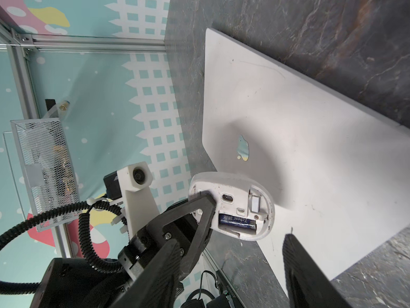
[request] In the left-right direction, how far is the small whitish receiver at (255,202) from the fingers (metres)?
[reply] 0.024 right
[request] distance left right from fingers to the white mouse at (204,188) (metres)?
[reply] 0.027 left
[request] Quick one: lateral offset from the jaws to the blue battery at (237,221) (metres)?
[reply] 0.008 right
